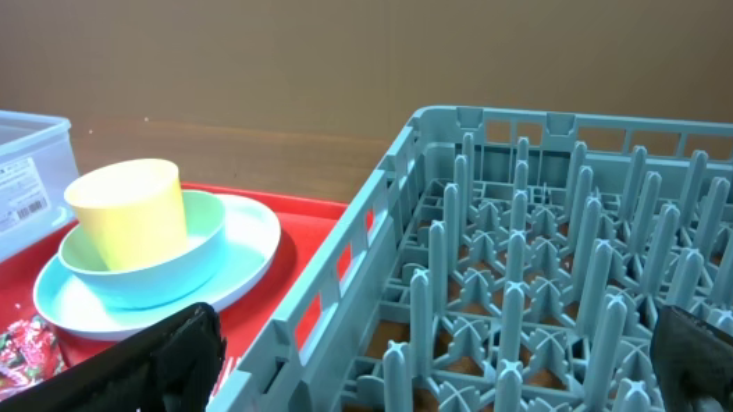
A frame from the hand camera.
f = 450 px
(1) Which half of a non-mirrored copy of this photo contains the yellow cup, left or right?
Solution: left
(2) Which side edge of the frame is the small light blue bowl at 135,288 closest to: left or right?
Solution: left
